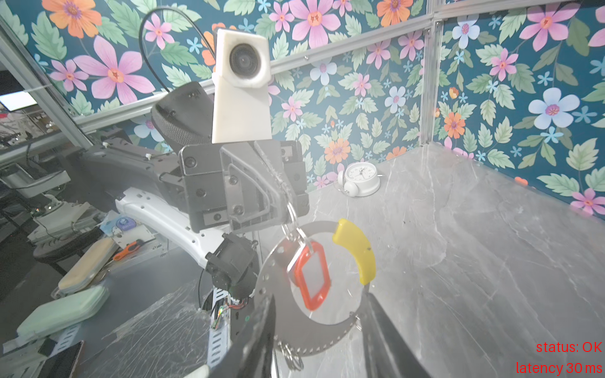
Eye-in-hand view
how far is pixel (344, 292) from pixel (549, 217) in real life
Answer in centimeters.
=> 48.8 centimeters
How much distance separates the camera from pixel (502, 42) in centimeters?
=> 53.8 centimeters
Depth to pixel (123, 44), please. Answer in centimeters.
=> 48.5 centimeters
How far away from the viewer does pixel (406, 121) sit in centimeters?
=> 83.9 centimeters
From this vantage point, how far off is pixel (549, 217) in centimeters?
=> 48.0 centimeters
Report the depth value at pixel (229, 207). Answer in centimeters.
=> 16.2 centimeters
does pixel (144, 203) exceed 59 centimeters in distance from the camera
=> No
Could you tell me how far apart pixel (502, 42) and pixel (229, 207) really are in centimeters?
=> 74.2 centimeters
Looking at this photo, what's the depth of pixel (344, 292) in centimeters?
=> 45.1 centimeters
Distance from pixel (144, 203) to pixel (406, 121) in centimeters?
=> 84.5 centimeters
